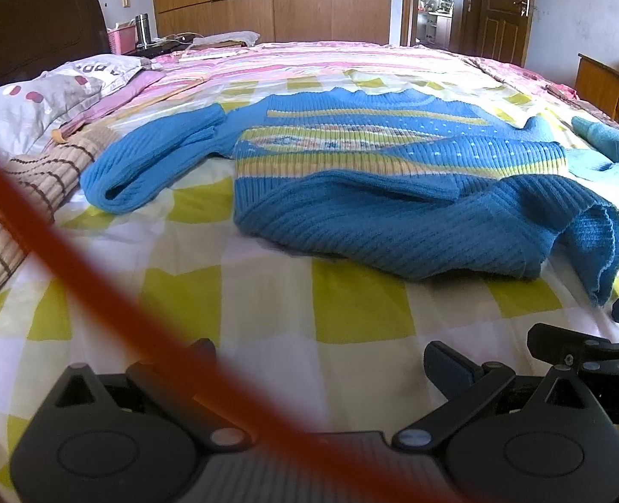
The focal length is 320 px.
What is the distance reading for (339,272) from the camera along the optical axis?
0.616 ft

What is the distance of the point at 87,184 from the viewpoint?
0.844ft

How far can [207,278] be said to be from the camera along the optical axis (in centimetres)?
19.0

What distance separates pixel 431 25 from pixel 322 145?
5.870 meters

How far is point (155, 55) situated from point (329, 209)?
1.414 metres

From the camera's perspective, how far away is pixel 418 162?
9.95 inches

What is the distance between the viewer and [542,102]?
0.556m

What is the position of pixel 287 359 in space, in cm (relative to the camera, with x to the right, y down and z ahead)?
(-1.1, 5.3, 15.1)

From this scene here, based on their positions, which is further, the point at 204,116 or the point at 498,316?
the point at 204,116

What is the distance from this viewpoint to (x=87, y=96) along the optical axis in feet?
1.632

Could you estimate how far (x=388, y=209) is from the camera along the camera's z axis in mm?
205

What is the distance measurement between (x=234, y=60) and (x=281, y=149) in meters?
0.744

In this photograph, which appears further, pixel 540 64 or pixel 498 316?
pixel 540 64

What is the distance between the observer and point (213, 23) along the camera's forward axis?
1746mm

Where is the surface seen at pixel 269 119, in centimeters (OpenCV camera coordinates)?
(-4.5, -14.8, 33.5)

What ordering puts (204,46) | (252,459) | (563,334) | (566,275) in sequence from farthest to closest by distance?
(204,46) > (566,275) > (563,334) > (252,459)

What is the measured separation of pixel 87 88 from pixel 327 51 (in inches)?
26.78

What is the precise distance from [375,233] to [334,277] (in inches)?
1.39

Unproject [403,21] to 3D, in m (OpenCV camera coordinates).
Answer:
(0.746, -1.917, 2.051)

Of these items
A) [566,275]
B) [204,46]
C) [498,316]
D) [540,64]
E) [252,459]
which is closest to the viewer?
[252,459]

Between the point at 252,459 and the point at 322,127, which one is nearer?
the point at 252,459

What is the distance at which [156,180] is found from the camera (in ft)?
0.860

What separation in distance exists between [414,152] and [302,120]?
0.446 ft
